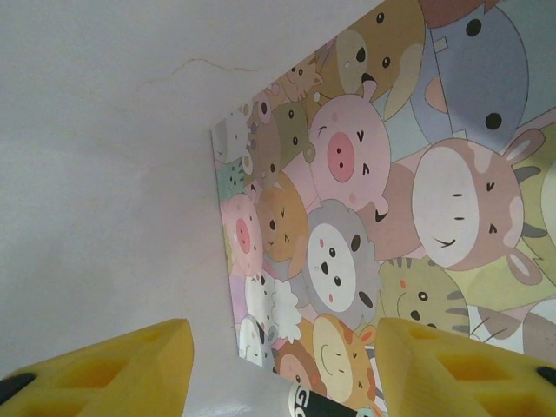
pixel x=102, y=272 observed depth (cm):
25.4
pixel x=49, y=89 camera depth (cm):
24.7
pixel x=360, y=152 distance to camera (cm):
17.5
